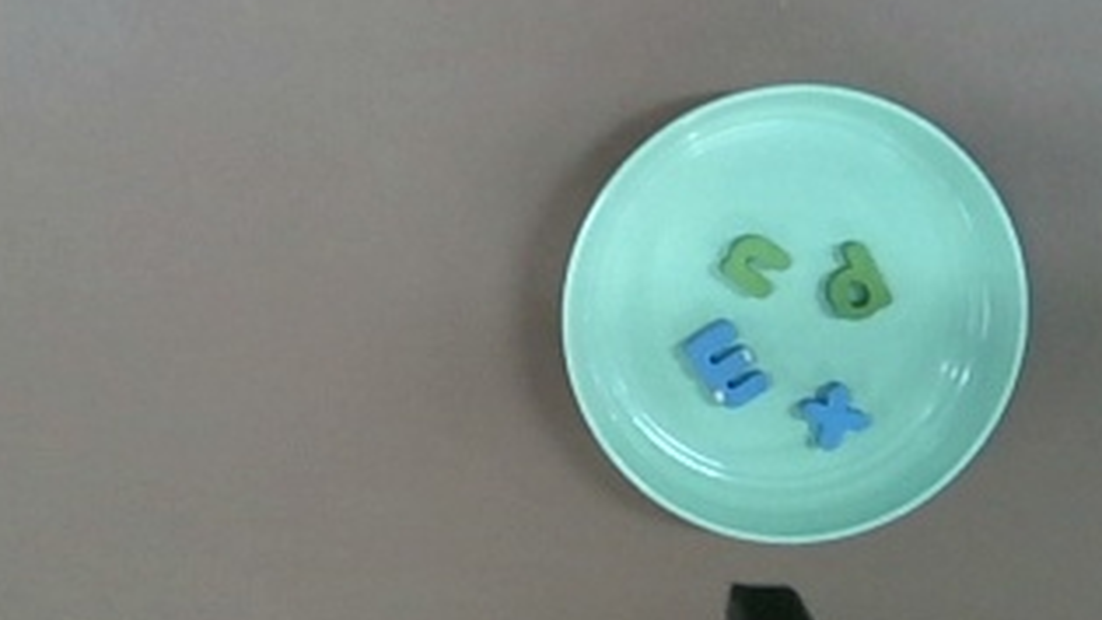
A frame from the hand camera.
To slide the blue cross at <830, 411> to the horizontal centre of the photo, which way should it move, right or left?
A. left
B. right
A

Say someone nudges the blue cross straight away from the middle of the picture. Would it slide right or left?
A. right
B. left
A

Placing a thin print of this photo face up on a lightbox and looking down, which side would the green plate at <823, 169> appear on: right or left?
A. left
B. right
B

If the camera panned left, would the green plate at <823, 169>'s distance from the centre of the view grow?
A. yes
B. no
A

